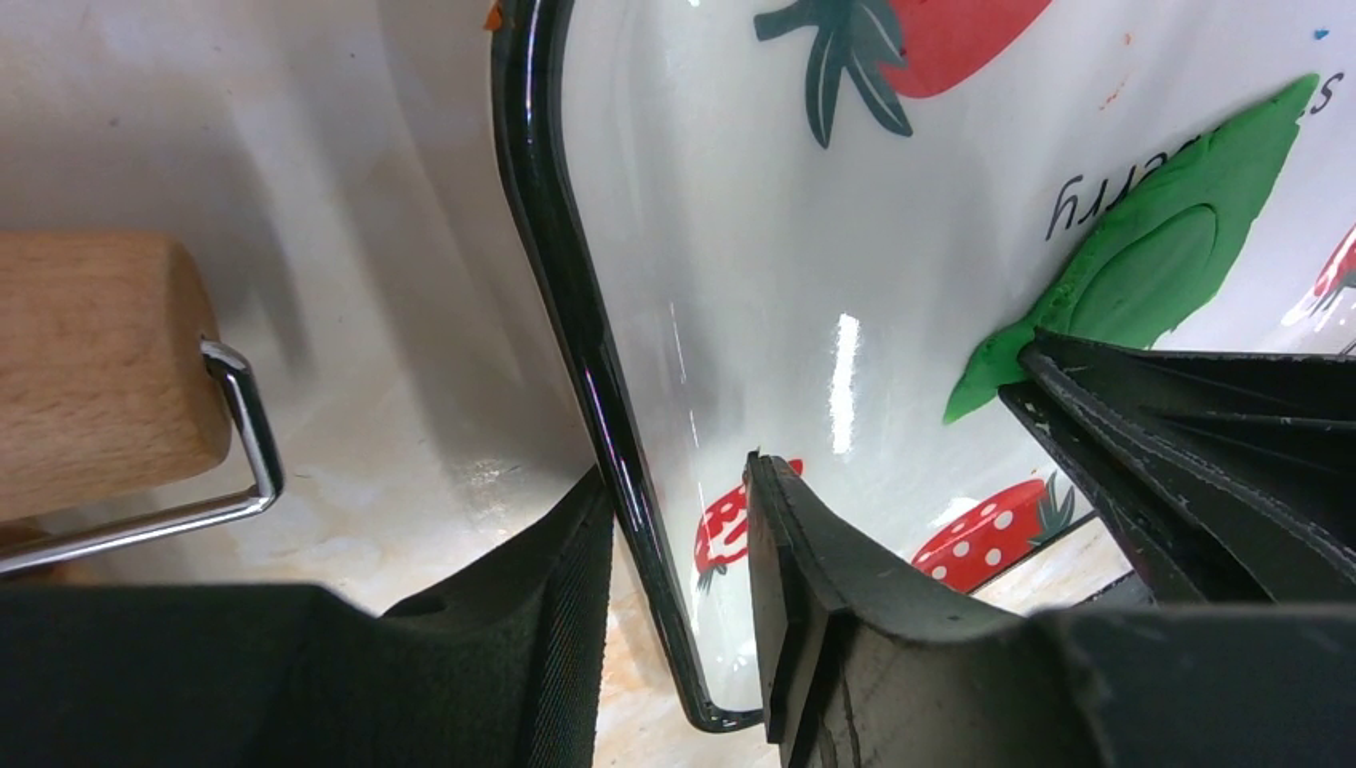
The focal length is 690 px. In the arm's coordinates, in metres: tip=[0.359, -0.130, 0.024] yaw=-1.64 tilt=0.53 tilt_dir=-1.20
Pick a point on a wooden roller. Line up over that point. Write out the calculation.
Wooden roller: at (115, 420)
Spot straight below the gripper: (677, 457)
Gap right in the picture ≈ -0.076 m
Gap up in the picture ≈ 0.063 m
Picture right, in the arm's axes = (cos(yaw), sin(yaw)) = (cos(-1.64), sin(-1.64)) = (-0.069, -0.998)
Picture up, in the arm's axes = (-sin(yaw), cos(yaw)) = (0.998, -0.069)
Move = gap right × picture right + gap up × picture up = -0.076 × (-0.069, -0.998) + 0.063 × (0.998, -0.069) = (0.068, 0.072) m
Target = tip + move = (0.359, -0.130) + (0.068, 0.072) = (0.427, -0.058) m
Length of the move = √(0.068² + 0.072²) = 0.099 m
Lined up already (within 0.02 m)? 0.099 ≥ 0.02, so no
